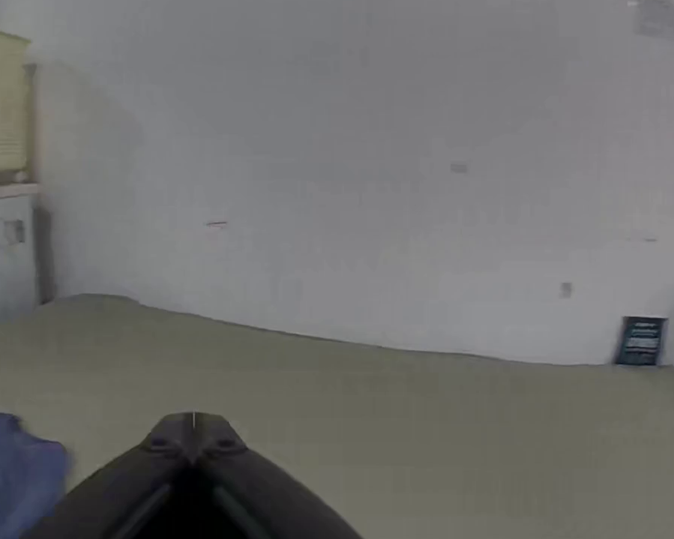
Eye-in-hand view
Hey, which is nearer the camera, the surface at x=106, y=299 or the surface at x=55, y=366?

the surface at x=55, y=366

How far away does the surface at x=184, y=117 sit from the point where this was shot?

1.10 meters

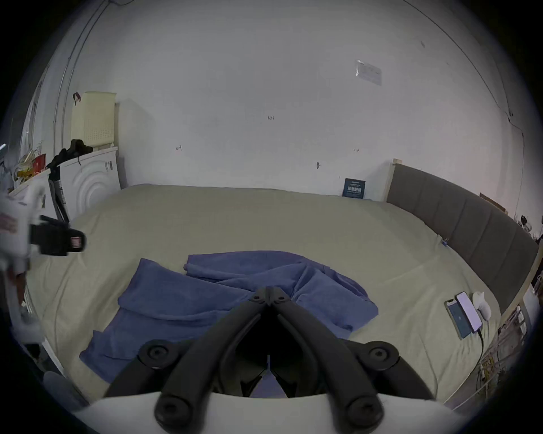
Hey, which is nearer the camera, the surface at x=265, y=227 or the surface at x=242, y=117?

the surface at x=265, y=227

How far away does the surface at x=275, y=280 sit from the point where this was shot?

0.31 meters

